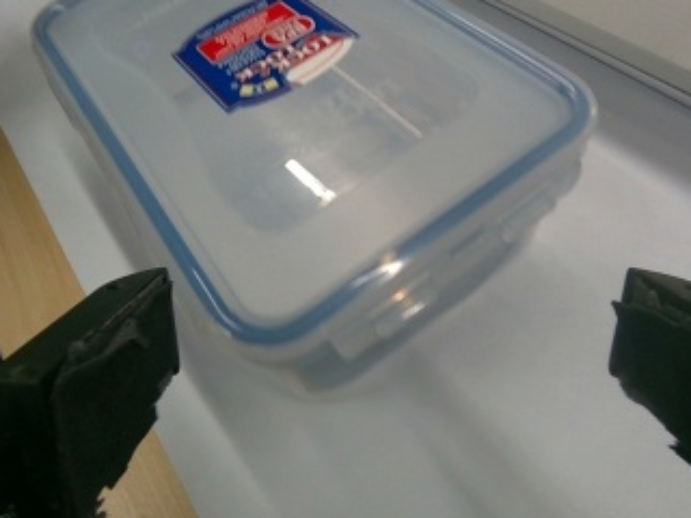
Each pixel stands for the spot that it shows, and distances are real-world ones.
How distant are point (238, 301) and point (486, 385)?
3.62 inches

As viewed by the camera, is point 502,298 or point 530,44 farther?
point 530,44

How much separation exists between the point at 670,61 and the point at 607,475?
7.00 inches

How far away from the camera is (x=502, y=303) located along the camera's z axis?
0.17 m

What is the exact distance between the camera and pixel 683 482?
13.7 centimetres

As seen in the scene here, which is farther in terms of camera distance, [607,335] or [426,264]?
[607,335]

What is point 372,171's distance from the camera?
0.13 m

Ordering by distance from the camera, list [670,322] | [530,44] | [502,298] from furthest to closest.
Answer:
[530,44], [502,298], [670,322]

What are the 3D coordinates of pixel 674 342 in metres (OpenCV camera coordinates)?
(0.053, 0.013, 0.075)

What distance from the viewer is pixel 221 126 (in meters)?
0.15

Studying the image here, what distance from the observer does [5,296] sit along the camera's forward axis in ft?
0.72

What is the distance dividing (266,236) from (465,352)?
0.09 metres

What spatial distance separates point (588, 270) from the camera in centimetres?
17.6

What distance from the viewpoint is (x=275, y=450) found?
0.16 m

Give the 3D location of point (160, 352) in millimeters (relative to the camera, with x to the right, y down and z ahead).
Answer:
(-33, 17, 83)

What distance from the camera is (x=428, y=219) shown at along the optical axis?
0.408ft

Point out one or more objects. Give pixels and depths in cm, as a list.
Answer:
- box (316, 162): 13.7 cm
